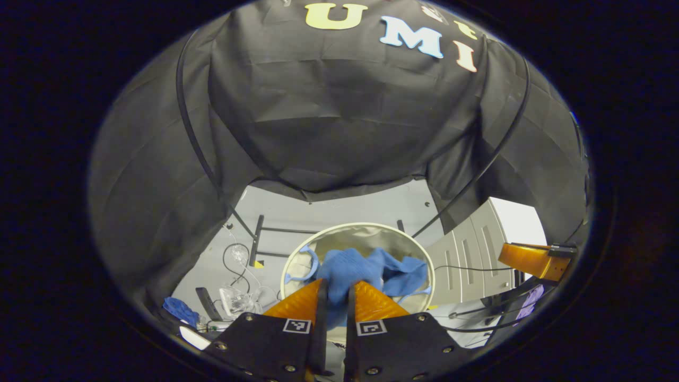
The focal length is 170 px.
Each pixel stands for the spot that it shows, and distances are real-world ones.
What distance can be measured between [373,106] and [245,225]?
2.685ft

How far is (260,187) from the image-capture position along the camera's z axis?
0.919 m

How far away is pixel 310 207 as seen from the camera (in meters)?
0.913

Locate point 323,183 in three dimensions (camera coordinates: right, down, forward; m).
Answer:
(-0.090, -0.070, 0.949)

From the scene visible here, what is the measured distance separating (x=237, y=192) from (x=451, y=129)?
140.8 cm

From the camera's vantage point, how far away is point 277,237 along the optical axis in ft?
2.553

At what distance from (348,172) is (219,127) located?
77.1 cm

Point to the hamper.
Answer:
[297, 256]

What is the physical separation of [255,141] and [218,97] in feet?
1.163

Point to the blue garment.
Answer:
(366, 268)

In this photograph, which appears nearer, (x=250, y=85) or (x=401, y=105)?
(x=250, y=85)

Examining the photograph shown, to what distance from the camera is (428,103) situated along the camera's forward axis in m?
0.700

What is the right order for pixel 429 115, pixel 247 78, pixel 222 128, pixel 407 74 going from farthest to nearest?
pixel 429 115 → pixel 222 128 → pixel 407 74 → pixel 247 78

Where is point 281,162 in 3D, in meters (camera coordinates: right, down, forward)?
(-0.310, -0.195, 0.865)

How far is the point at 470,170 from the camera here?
0.949 m

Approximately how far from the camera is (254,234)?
29.49 inches

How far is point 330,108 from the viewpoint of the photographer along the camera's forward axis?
0.686 m

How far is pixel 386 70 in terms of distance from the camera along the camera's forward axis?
56.4cm

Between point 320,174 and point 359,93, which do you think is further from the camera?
point 320,174
